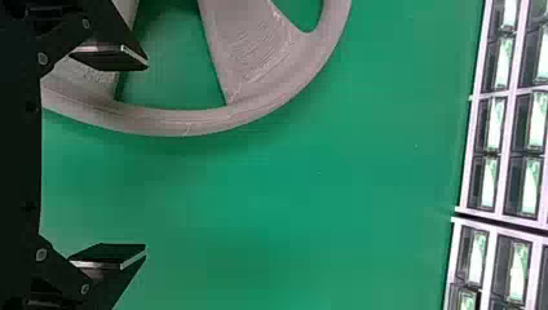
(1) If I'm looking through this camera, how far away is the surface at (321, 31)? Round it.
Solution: Roughly 11 inches from the viewpoint.
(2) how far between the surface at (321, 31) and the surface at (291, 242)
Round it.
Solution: Approximately 9 inches.
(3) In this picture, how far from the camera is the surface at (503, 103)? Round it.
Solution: Estimated at 14 inches.
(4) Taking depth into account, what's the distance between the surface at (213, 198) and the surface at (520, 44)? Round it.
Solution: I get 17 inches.
